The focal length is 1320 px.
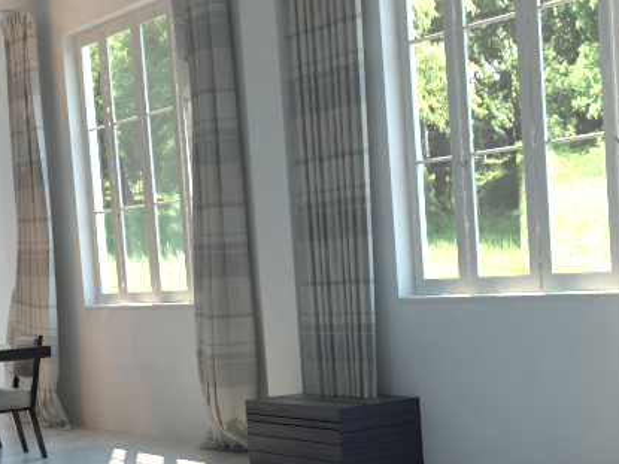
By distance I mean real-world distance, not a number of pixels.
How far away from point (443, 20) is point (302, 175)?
1.26m

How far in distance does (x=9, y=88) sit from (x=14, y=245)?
123 cm

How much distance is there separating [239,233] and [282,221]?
1.75 ft

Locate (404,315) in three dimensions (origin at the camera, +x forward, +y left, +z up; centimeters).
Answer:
(682, -49, -43)

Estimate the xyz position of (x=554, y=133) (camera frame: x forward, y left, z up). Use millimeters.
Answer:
(5980, -1104, 449)

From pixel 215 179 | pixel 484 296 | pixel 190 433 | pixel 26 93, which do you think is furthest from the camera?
pixel 26 93

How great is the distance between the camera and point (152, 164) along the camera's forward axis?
9360mm

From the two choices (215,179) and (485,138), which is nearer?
(485,138)

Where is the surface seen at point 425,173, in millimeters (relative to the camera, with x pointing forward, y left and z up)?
(6792, -593, 297)

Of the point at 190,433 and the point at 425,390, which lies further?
the point at 190,433

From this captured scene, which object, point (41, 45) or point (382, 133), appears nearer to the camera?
point (382, 133)

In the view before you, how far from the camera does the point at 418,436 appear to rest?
6721 mm

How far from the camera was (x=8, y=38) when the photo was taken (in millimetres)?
10706

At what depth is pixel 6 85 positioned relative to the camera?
35.7 feet

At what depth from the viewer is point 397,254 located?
22.5 feet

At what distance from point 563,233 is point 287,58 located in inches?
85.7

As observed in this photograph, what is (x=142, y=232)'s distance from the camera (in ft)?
31.3

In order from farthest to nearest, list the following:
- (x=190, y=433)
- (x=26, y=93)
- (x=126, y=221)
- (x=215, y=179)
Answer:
1. (x=26, y=93)
2. (x=126, y=221)
3. (x=190, y=433)
4. (x=215, y=179)

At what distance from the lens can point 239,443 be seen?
813cm

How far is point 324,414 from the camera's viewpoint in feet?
21.6

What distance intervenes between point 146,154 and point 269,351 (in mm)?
2241

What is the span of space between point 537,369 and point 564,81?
1.30 metres

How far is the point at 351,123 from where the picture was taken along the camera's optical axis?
23.0ft
